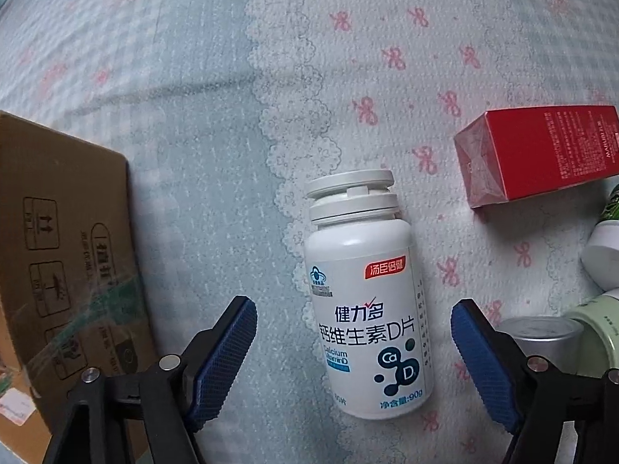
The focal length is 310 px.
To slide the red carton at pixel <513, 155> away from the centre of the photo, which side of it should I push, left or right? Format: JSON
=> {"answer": "left"}
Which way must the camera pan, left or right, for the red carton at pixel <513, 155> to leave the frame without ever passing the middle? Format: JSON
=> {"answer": "left"}
